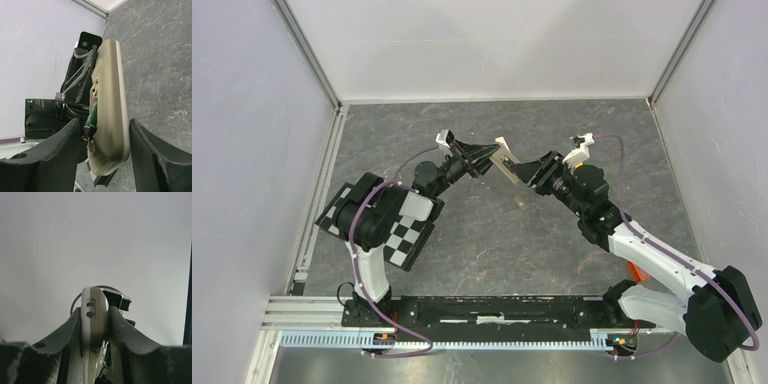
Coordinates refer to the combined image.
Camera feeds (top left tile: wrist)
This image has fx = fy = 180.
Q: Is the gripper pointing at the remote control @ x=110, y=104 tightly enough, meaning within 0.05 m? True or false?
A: True
